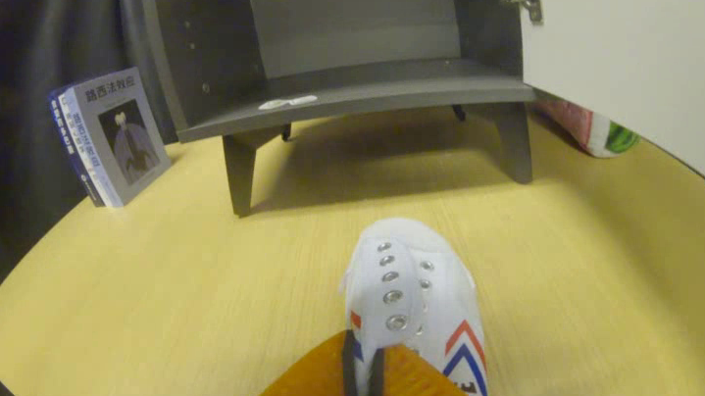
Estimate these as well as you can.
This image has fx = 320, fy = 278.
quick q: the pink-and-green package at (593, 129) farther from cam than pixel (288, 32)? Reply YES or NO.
NO
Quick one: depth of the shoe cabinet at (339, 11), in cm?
43.7
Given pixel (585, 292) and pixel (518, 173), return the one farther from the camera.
pixel (518, 173)
